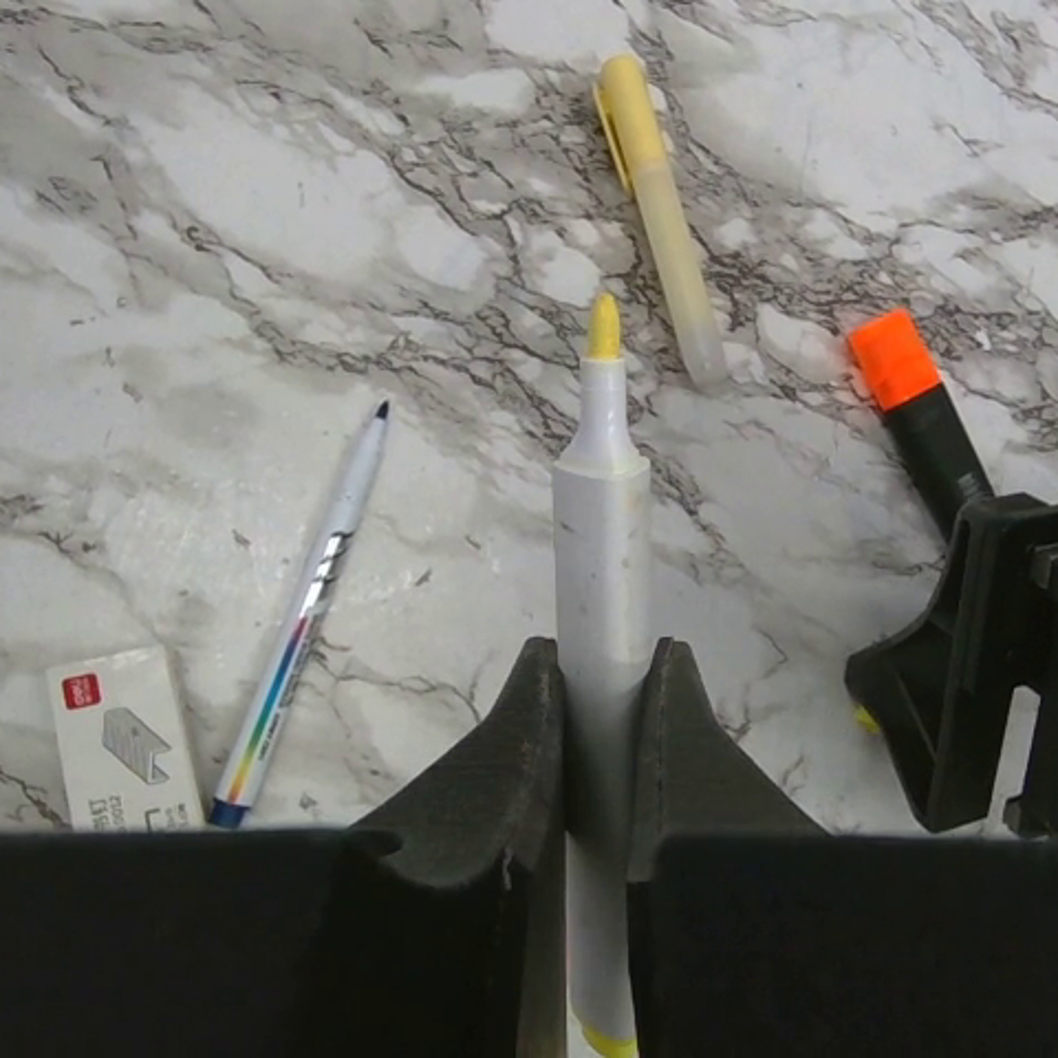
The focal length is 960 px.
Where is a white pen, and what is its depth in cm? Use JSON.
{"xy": [243, 776], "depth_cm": 27.0}
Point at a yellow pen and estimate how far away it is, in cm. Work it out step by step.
Location: (624, 104)
Edge pixels: (611, 60), (707, 383)
Span in the image = √((707 − 611)² + (383 − 60)²) = 337 px
Real span ≈ 11.7 cm
Distance from the camera = focal length × real span / span in the image = 960 × 11.7 / 337 = 33.3 cm
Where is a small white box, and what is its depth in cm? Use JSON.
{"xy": [126, 754], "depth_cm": 25.6}
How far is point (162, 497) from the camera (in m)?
0.283
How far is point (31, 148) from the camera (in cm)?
28.5
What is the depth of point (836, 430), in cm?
35.9
